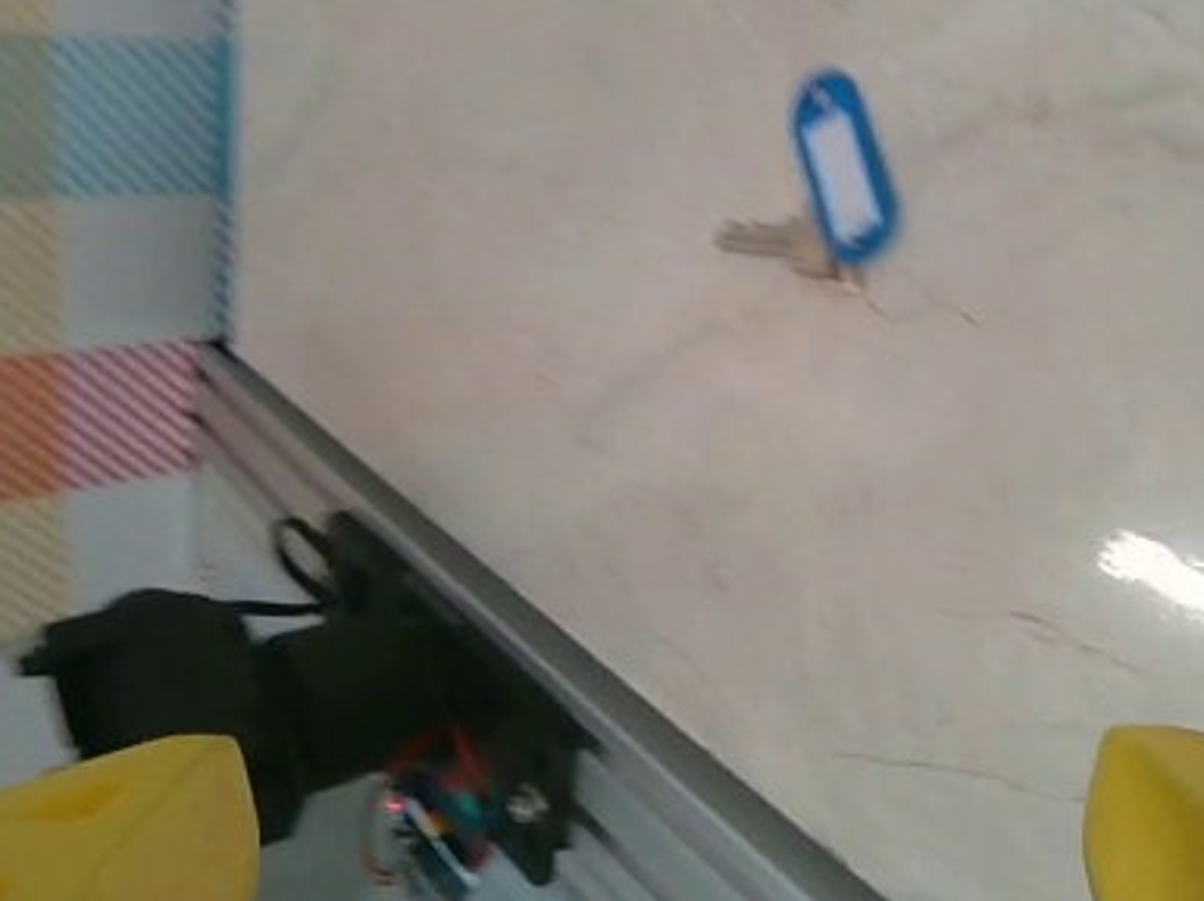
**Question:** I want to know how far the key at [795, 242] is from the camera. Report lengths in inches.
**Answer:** 12.5 in

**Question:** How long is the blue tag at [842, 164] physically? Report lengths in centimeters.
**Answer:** 4.7 cm

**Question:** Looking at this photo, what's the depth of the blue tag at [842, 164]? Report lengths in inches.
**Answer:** 11.8 in

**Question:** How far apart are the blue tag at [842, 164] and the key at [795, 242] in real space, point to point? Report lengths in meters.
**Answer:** 0.026 m

